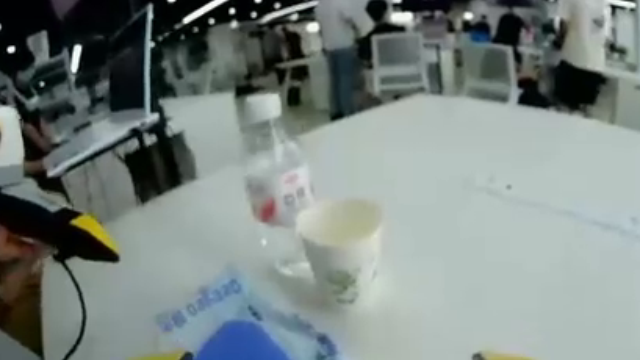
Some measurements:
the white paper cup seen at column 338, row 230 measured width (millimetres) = 55
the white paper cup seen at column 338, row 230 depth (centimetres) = 27
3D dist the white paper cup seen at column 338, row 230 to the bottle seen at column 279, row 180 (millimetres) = 67
